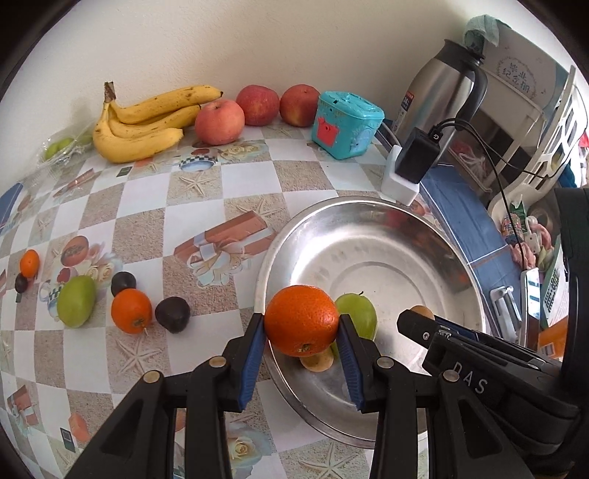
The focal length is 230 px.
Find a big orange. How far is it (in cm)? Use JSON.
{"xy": [301, 320], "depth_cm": 10.2}
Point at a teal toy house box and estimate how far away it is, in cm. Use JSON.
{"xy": [346, 125], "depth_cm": 25.6}
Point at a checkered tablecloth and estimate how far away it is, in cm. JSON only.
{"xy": [239, 184], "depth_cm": 24.6}
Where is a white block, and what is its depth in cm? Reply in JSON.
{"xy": [399, 186], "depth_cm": 27.0}
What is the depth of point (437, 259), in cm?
22.8
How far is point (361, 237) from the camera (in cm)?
23.7
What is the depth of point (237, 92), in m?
0.329
